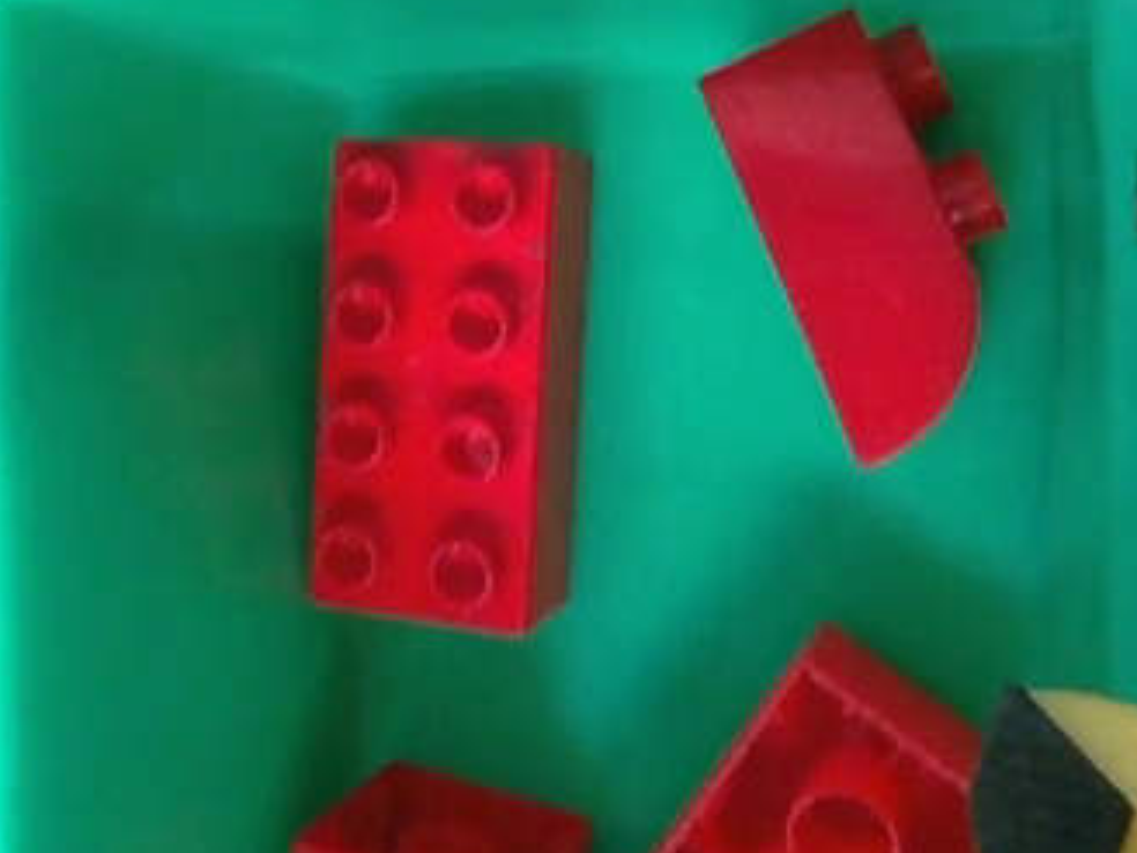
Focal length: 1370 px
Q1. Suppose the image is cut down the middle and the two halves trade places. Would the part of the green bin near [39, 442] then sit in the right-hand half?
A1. yes

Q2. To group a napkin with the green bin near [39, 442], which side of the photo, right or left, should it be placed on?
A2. left

